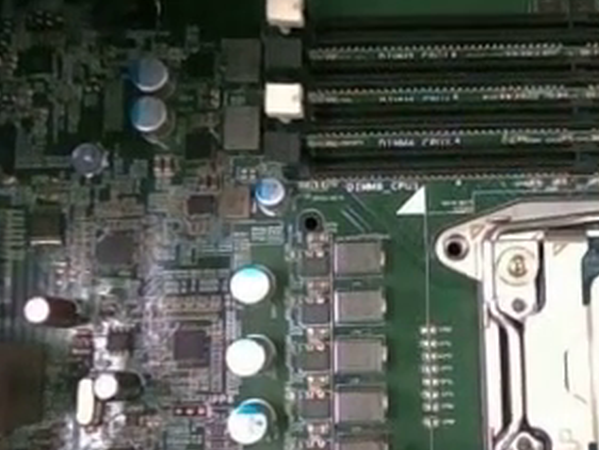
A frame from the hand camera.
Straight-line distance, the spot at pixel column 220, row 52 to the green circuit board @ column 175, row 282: 5.3 cm.
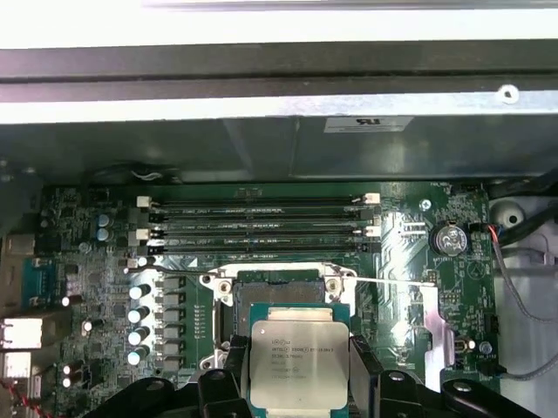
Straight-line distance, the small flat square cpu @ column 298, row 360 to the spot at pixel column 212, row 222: 11.2 cm.
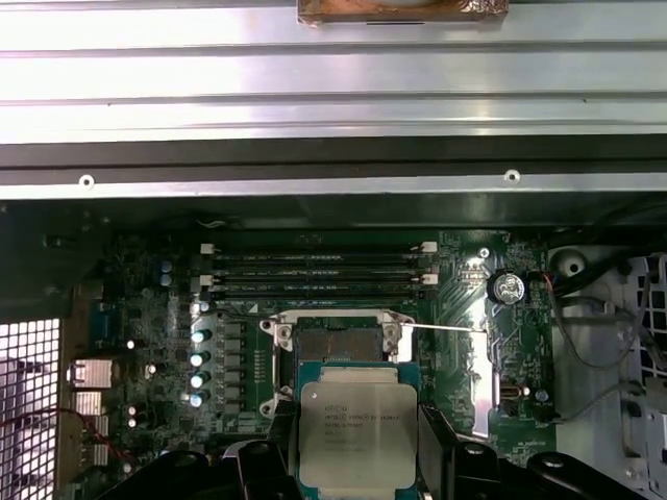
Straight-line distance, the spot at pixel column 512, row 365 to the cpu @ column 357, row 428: 16.6 cm.
